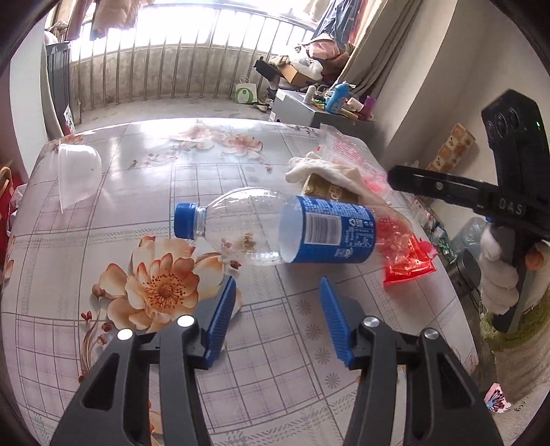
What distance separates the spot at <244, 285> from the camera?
18.8cm
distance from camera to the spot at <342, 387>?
14.4cm
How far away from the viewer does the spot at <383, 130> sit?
119.6cm
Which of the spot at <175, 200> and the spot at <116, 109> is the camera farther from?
the spot at <116, 109>
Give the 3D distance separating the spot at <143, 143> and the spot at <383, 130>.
143.6cm
